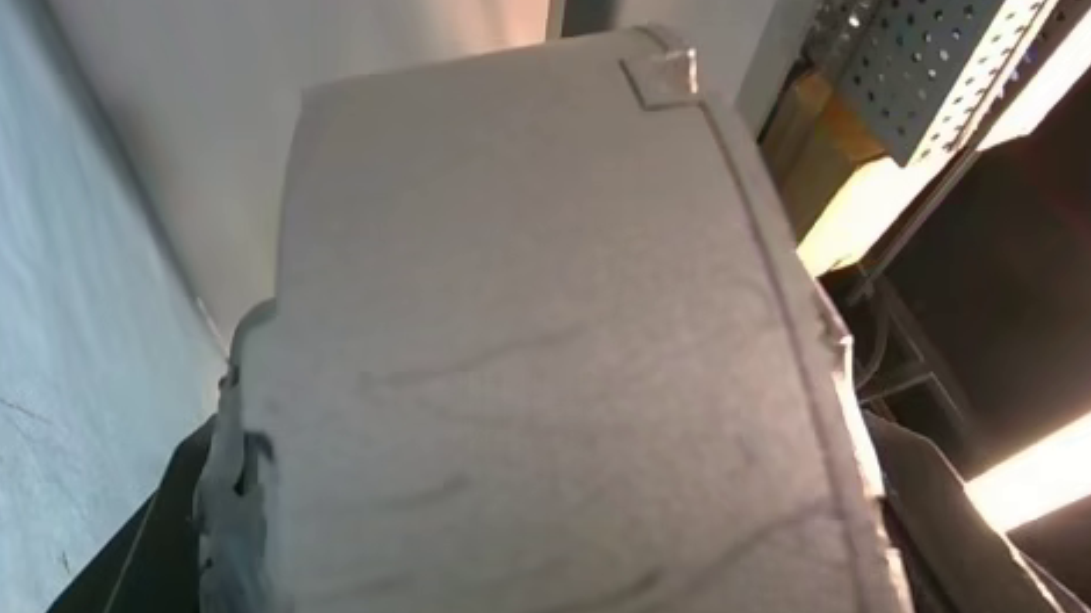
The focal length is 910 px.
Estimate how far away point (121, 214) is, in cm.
66.5
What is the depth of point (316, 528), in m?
0.061
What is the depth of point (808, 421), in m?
0.062
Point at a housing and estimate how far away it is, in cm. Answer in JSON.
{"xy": [560, 500], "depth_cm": 6.1}
